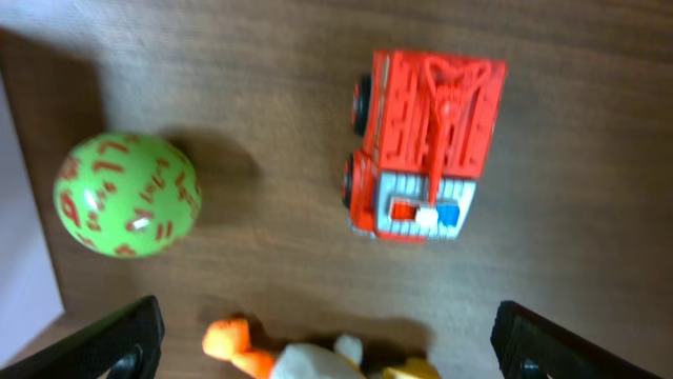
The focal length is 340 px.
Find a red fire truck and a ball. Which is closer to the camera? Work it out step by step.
Red fire truck: at (426, 98), depth ≈ 13.1 cm
Ball: at (127, 190), depth ≈ 15.2 cm
Comparison: 13.1 < 15.2
Closer: red fire truck
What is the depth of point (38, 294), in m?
0.219
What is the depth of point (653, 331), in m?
0.251
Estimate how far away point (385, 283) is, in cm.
23.8
